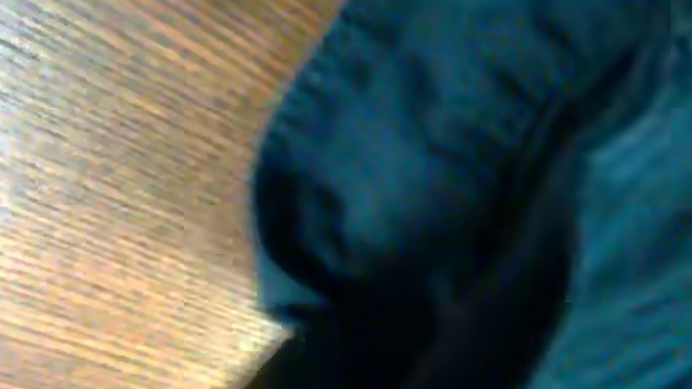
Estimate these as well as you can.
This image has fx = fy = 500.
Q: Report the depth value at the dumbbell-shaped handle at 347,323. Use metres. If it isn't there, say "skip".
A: skip
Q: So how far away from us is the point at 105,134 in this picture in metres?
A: approximately 0.086 m
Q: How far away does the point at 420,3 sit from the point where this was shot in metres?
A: approximately 0.075 m
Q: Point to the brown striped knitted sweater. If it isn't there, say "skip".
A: skip
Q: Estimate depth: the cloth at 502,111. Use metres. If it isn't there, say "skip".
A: approximately 0.082 m
